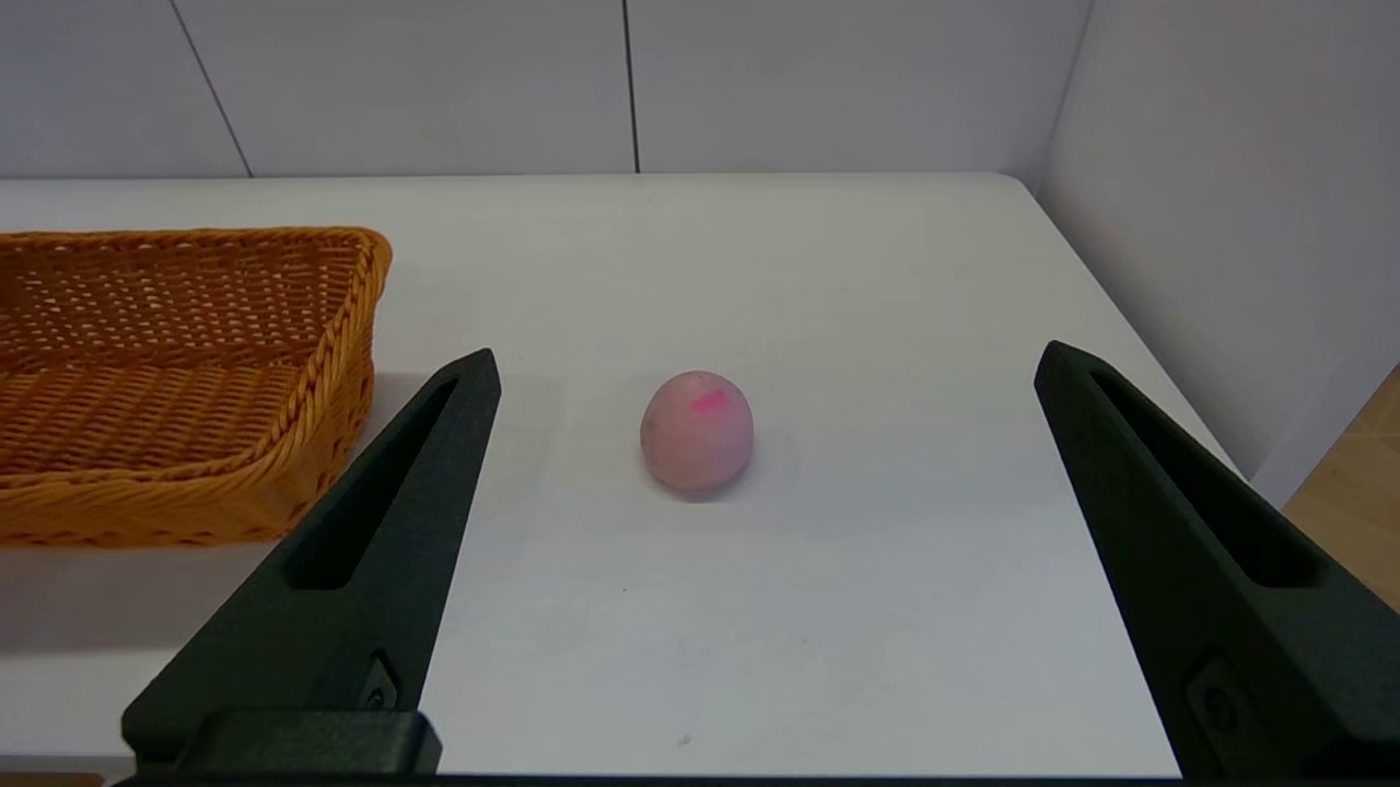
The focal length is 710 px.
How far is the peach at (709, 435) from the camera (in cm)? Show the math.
Physical size ≈ 5.5 cm
Endpoints: (640, 435), (754, 435)
Size in the image = 754 − 640 = 114 px
Depth = focal length × physical size / size in the image = 710 × 5.5 / 114 = 34.3 cm
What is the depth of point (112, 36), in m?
0.621
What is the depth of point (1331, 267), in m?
0.343
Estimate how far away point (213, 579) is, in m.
0.325
